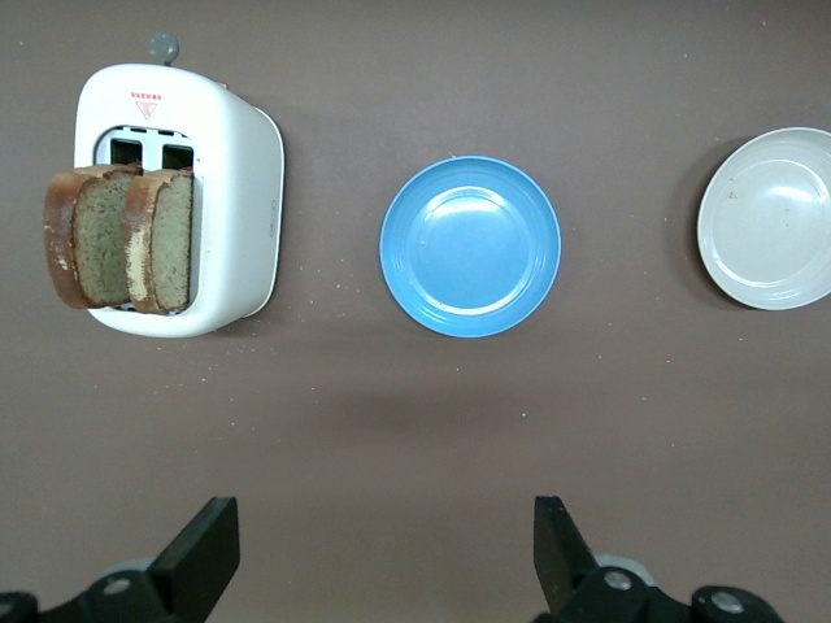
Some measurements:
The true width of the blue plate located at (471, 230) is 8in.
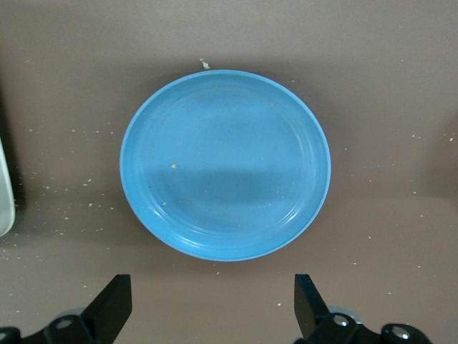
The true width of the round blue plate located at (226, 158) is 8in.
